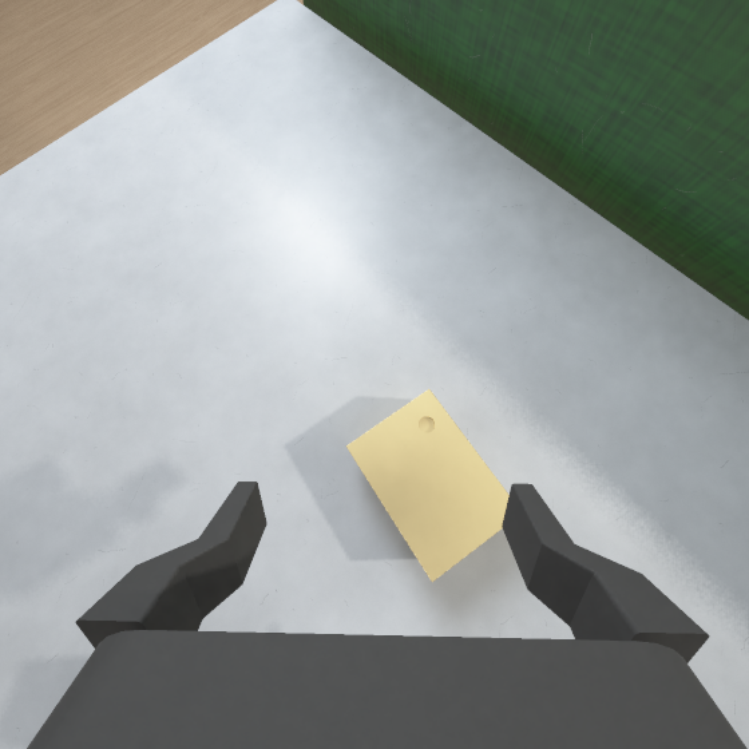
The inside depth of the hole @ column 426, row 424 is 3 mm.
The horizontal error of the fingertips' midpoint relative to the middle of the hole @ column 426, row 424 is 51 mm.
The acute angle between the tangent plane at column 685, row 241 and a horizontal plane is 90°.
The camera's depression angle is 75°.
